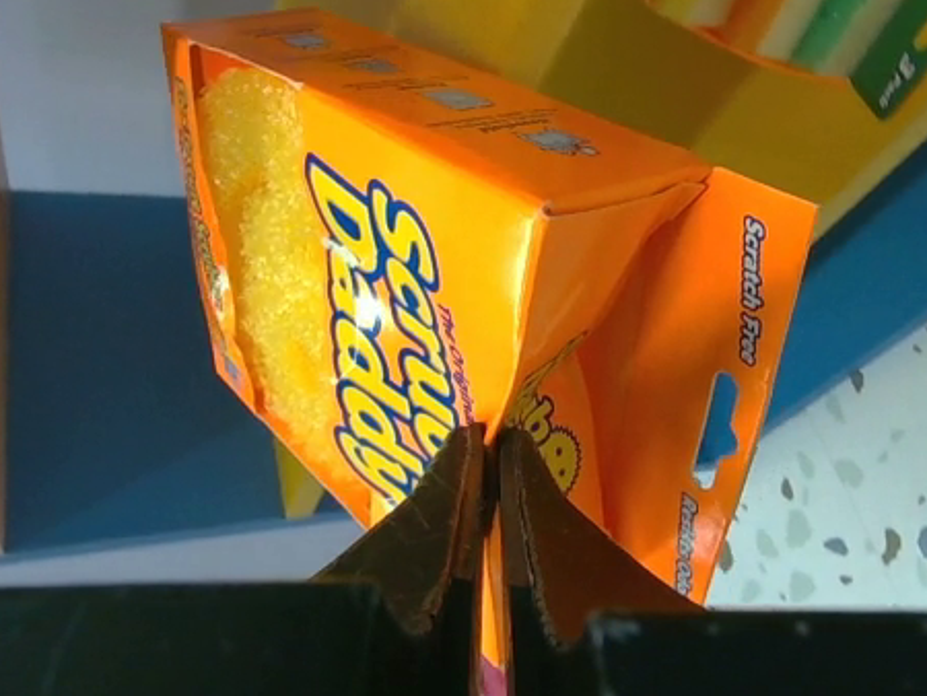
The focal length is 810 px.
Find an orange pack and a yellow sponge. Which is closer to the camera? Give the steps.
Orange pack: pixel (439, 248), depth ≈ 13.3 cm
Yellow sponge: pixel (248, 112), depth ≈ 16.7 cm
Compare the depths: 13.3 < 16.7
Answer: orange pack
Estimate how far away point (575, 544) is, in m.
0.091
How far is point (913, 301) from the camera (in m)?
0.378
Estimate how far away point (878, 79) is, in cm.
23.7
